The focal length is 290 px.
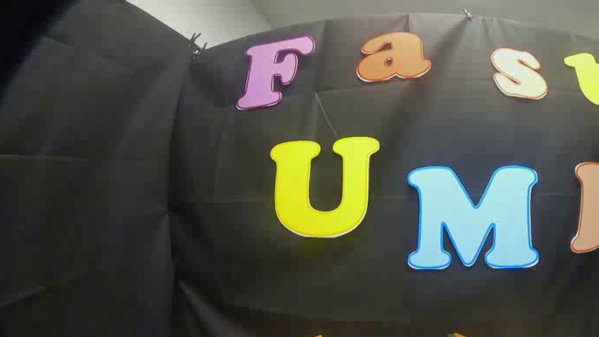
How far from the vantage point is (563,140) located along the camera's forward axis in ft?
1.84

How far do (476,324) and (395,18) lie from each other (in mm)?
1135

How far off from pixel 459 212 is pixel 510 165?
21.2cm

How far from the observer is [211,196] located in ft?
2.90

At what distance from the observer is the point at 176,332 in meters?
0.82

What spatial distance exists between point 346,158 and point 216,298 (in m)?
0.64

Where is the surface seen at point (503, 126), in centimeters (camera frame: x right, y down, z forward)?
(53.3, -16.5, 63.7)

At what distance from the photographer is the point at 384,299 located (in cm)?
65.2

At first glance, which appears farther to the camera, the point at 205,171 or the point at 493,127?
the point at 205,171

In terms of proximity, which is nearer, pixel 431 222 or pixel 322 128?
pixel 431 222

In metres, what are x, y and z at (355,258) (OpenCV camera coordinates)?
(0.140, 0.268, 0.697)

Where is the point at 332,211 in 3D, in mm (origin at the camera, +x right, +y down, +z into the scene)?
(85, 130, 744)

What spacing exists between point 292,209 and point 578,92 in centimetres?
99.6

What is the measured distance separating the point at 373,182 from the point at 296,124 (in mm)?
299

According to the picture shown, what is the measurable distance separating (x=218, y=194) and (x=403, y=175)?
55.3cm

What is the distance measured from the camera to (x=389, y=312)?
2.103ft

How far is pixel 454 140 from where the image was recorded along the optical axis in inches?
26.66

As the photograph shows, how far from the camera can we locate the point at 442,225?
636 millimetres

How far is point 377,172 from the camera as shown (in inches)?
28.76

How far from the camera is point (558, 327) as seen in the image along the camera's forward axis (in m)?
0.45
